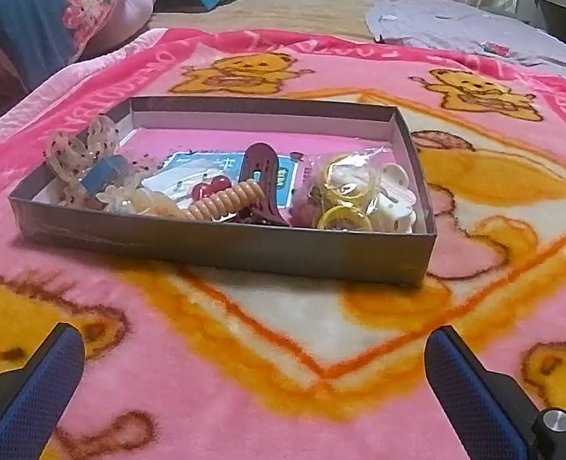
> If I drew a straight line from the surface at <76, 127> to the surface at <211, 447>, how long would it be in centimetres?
44.9
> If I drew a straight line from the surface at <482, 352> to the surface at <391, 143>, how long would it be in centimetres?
26.4
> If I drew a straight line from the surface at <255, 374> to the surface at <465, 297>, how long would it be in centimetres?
14.4
